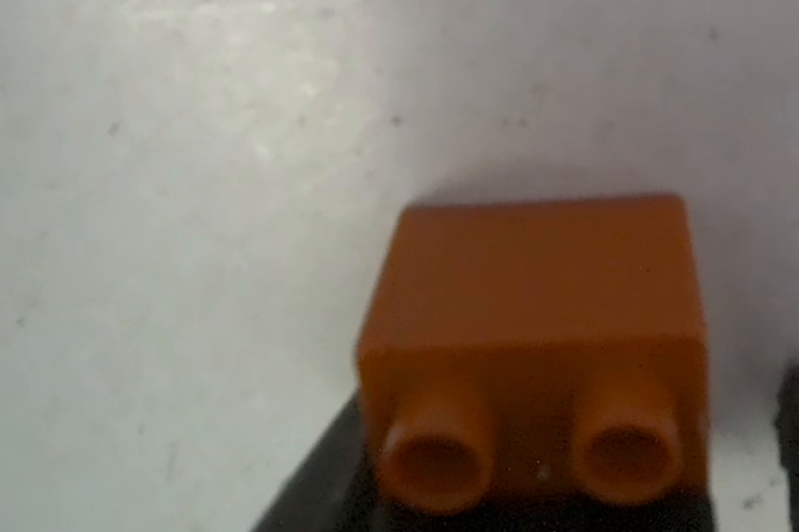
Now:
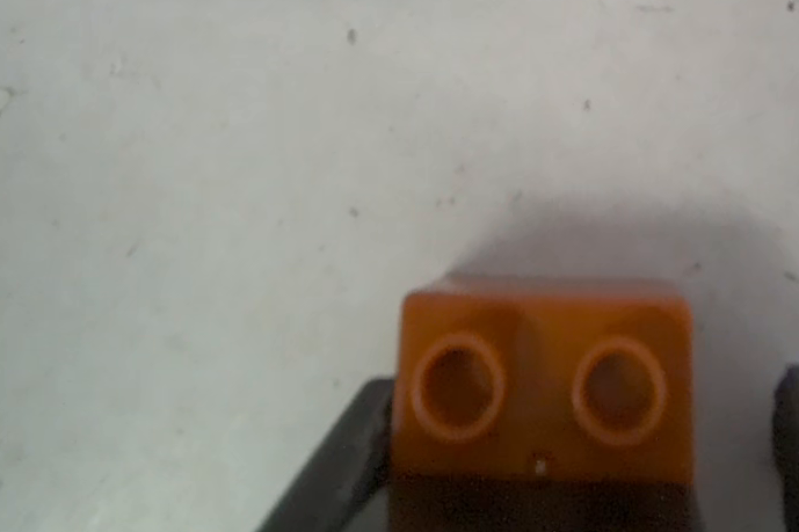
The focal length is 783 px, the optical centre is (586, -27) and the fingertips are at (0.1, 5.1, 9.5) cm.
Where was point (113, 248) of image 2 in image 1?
[86, 122]
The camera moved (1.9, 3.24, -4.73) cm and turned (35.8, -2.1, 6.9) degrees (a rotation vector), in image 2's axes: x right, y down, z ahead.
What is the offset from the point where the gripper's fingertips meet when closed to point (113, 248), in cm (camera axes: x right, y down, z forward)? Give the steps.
Match in image 1: (86, 122)
Lens distortion: small
Without the rotation = (86, 122) rotated by (-35.8, 2.1, -6.9) degrees = (-24, 885)
Parallax in y = 885 - 248 = 637 px
Pixels from centre = 885 - (-27) = 912 px
Depth = (focal length · move down - pixels from centre · move ahead) / parallax = (783 · 3.24 - 912 · (-4.73)) / 637 = (2536.92 - (-4313.76)) / 637 = 6850.68 / 637 = 10.8 cm
Right of the camera ≈ -6.5 cm
Down from the camera ≈ 3.5 cm
From the fingertips = (right, down, depth) - fingertips = (-6.5, 3.5, 10.8) - (0.1, 5.1, 9.5) = (-6.6, -1.6, 1.3) cm
Between the fingers? no
